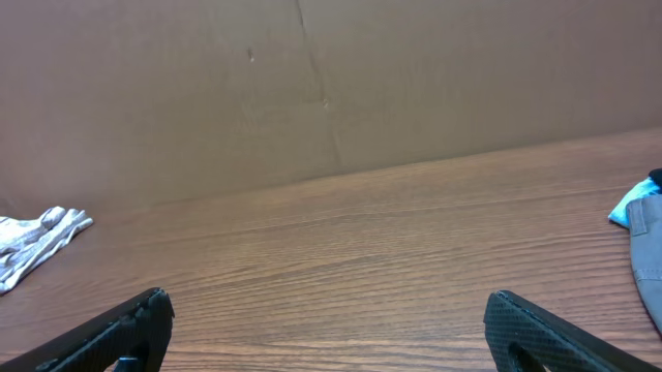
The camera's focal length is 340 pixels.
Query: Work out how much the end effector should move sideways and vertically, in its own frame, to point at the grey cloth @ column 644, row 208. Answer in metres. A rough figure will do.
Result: The alignment correction needed for the grey cloth @ column 644, row 208 in the end effector's frame is 0.31 m to the right and 0.09 m down.
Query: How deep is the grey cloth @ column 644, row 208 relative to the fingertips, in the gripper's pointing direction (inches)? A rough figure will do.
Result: 9 in more.
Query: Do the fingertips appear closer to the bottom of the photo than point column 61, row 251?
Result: Yes.
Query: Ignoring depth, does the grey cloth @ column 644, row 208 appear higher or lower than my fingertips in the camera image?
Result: In the camera image, the grey cloth @ column 644, row 208 appears higher than the fingertips.
